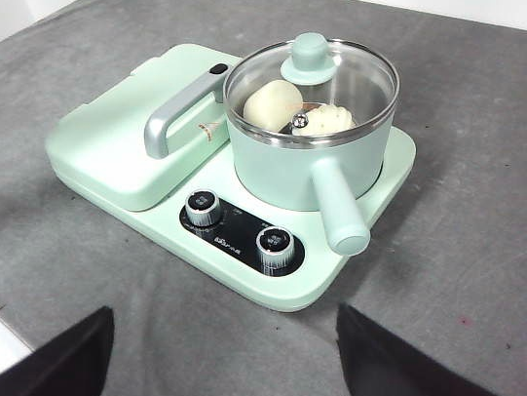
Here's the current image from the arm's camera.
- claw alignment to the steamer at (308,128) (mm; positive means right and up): [+74, +4]
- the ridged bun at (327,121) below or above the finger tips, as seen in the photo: above
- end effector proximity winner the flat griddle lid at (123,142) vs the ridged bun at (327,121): ridged bun
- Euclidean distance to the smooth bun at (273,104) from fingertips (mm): 326
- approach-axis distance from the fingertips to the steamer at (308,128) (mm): 278
